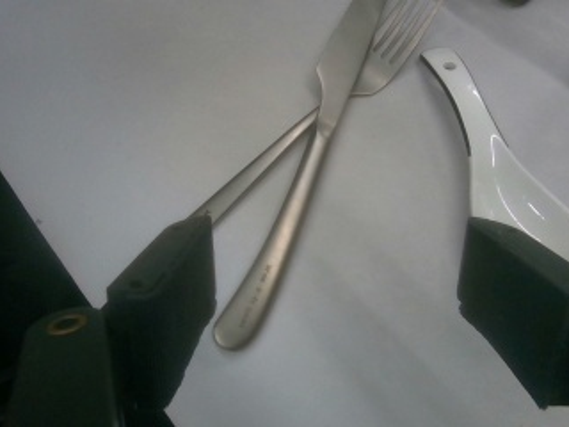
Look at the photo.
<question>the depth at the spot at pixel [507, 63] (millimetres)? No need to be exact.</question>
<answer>196 millimetres</answer>
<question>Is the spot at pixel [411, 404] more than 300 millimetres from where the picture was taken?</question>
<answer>no</answer>
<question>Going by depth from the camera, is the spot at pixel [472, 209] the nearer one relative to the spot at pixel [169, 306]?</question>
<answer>no</answer>
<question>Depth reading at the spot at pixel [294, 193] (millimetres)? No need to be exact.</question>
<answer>183 millimetres</answer>
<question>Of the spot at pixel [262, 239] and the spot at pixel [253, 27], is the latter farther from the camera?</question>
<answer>yes</answer>
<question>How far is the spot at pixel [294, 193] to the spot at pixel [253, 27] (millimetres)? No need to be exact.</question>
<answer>106 millimetres</answer>
